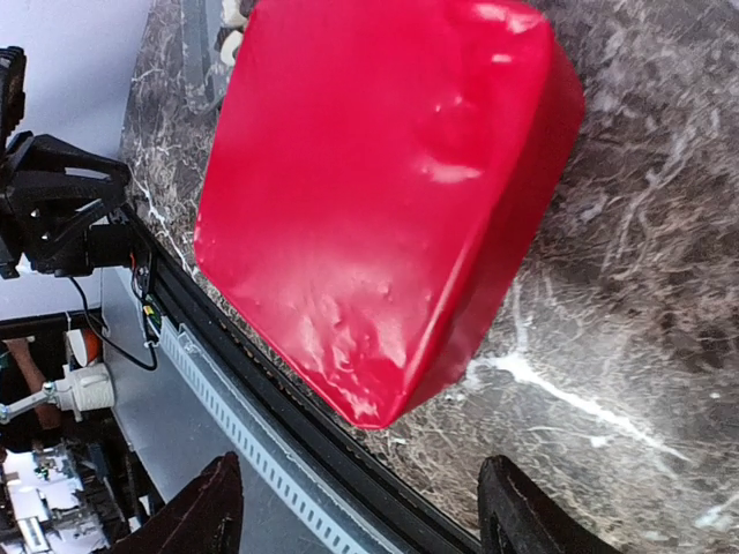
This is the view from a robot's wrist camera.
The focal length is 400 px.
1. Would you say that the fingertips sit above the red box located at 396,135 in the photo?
No.
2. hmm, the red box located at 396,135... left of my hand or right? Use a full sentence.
Relative to my fingers, the red box located at 396,135 is on my right.
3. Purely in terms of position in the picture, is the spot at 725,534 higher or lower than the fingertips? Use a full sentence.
The spot at 725,534 is lower in the picture.
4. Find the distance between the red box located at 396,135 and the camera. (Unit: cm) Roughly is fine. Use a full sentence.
The red box located at 396,135 lies at roughly 14 cm from the camera.
